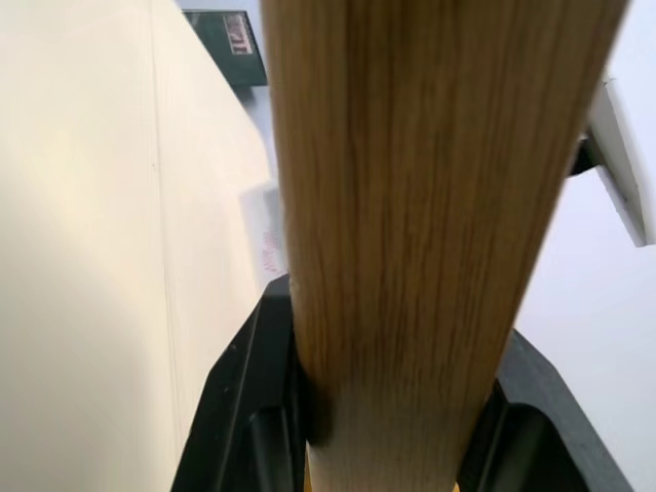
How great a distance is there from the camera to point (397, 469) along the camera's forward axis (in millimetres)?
71

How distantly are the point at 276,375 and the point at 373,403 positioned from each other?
0.051 ft

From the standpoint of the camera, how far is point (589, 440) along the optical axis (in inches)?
2.17

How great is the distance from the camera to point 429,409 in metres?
0.062

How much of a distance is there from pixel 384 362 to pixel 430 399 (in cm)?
1.0

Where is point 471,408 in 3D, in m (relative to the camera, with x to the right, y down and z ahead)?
(0.022, 0.025, 0.061)

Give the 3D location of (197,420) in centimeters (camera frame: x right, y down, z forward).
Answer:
(-1.9, 2.5, 5.7)

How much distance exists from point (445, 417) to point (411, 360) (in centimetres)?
1.3

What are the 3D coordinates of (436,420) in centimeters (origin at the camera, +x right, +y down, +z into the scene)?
(1.7, 2.7, 6.3)

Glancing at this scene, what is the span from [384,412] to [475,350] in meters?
0.018

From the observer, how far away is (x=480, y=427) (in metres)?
0.063

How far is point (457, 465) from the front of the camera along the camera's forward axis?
0.069 metres

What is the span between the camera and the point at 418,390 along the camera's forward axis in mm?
60

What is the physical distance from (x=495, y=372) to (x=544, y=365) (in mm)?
11

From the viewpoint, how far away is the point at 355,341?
0.186ft

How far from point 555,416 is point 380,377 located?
0.98 inches

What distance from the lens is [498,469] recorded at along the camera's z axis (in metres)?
0.063

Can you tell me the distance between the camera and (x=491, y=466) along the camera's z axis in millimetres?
63
